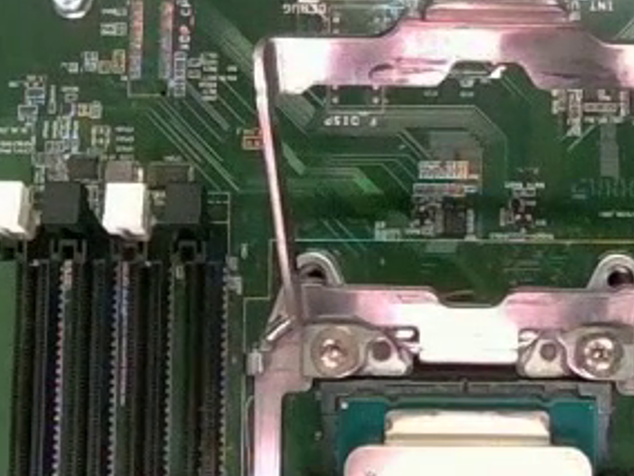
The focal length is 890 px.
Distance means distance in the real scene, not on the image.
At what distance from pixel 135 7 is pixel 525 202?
0.269ft

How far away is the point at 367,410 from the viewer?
15.8 centimetres

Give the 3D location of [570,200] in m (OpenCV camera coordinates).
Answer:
(0.047, -0.007, 0.159)

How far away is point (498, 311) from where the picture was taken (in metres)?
0.156

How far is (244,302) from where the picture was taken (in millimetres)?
166

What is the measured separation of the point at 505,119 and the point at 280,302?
0.174 feet

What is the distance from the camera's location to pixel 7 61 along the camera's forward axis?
0.172 m

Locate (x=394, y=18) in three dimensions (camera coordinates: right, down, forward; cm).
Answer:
(1.4, -4.1, 16.3)

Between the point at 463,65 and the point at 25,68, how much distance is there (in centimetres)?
8.3

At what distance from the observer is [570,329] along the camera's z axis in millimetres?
155

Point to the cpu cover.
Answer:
(373,56)

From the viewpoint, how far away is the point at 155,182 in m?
0.169

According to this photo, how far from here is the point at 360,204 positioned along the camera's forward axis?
164 millimetres

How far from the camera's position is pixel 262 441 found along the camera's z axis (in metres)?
0.164
